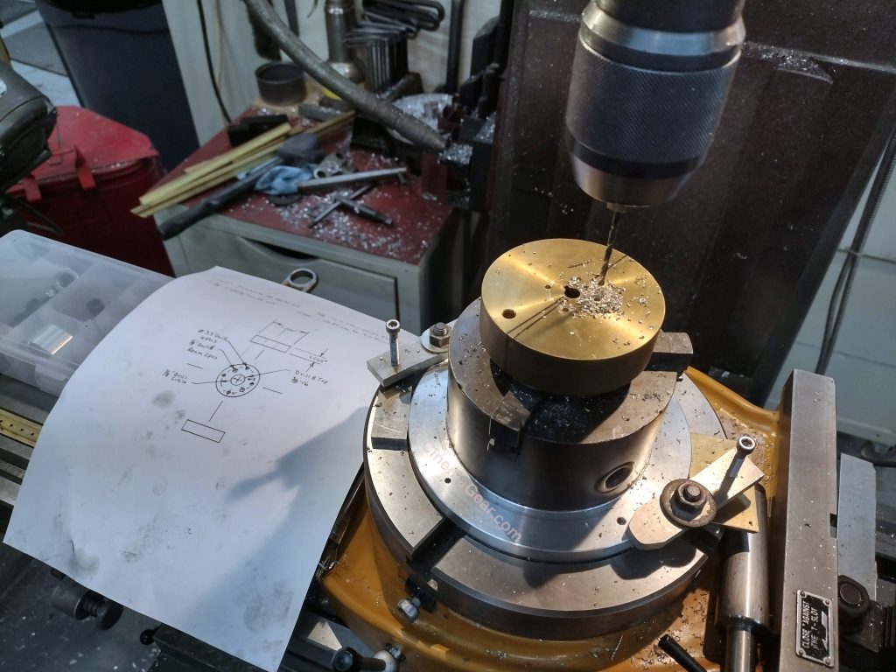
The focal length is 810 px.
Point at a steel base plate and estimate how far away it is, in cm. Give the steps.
Pixel: (499, 570)
Opposite edges: (367, 489), (676, 597)
Span in pixels = √((676 − 367)² + (597 − 489)²) = 327 px
Real span ≈ 18.7 cm
Depth = focal length × real span ÷ span in pixels = 810 × 18.7 ÷ 327 = 46.3 cm
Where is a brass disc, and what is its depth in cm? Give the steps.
Pixel: (569, 318)
Opposite edges: (483, 303), (659, 332)
Span in pixels = √((659 − 483)² + (332 − 303)²) = 178 px
Real span ≈ 9.4 cm
Depth = focal length × real span ÷ span in pixels = 810 × 9.4 ÷ 178 = 42.8 cm
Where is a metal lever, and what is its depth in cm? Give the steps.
Pixel: (695, 497)
Opposite edges: (633, 540), (755, 445)
Span in pixels = √((755 − 633)² + (540 − 445)²) = 155 px
Real span ≈ 8.7 cm
Depth = focal length × real span ÷ span in pixels = 810 × 8.7 ÷ 155 = 45.5 cm
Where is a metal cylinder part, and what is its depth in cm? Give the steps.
Pixel: (548, 430)
Opposite edges: (449, 402), (647, 457)
Span in pixels = √((647 − 449)² + (457 − 402)²) = 205 px
Real span ≈ 11.3 cm
Depth = focal length × real span ÷ span in pixels = 810 × 11.3 ÷ 205 = 44.6 cm
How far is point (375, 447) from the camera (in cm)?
51.8
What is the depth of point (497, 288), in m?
0.44
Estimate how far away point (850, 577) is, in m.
0.52
